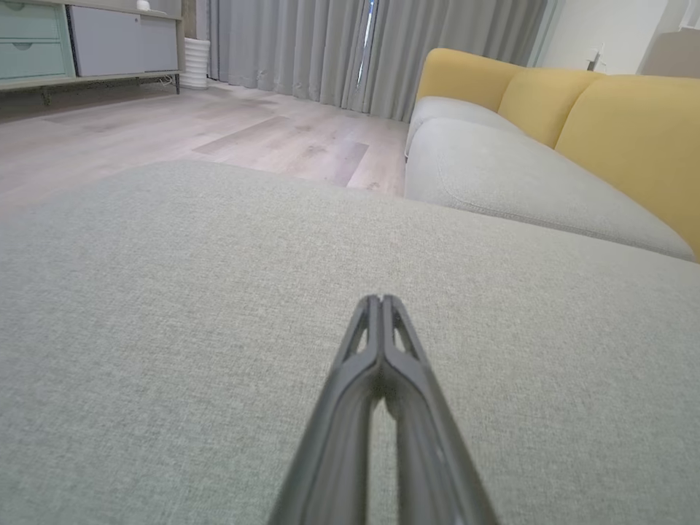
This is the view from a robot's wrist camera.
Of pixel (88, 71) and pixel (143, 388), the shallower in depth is pixel (143, 388).
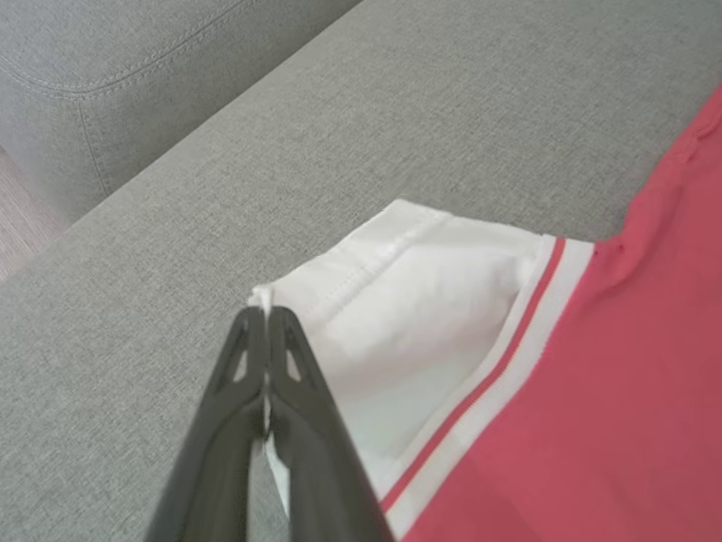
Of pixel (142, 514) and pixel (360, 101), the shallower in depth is pixel (142, 514).
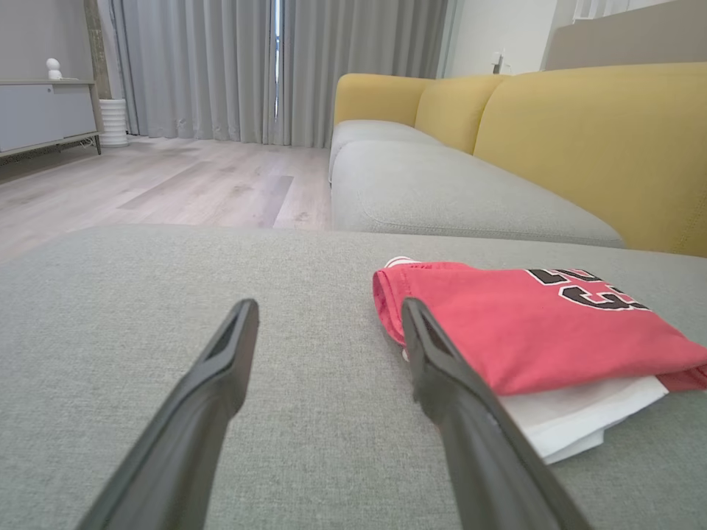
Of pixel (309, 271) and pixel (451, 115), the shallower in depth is pixel (309, 271).
